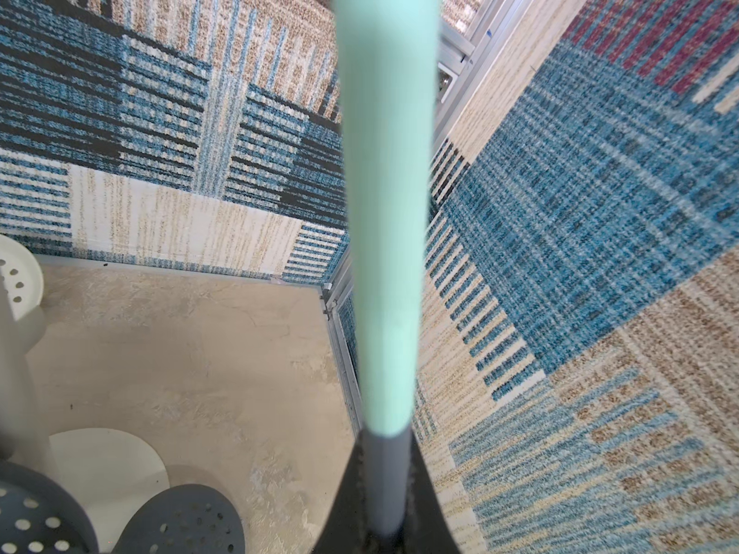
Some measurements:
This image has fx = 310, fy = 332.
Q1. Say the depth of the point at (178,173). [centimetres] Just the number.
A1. 37.3

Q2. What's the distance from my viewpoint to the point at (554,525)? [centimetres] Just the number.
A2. 23.8

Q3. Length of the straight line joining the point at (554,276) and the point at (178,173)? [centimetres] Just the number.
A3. 41.3

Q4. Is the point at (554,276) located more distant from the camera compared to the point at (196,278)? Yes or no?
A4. no

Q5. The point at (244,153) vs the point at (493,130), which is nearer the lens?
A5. point at (493,130)

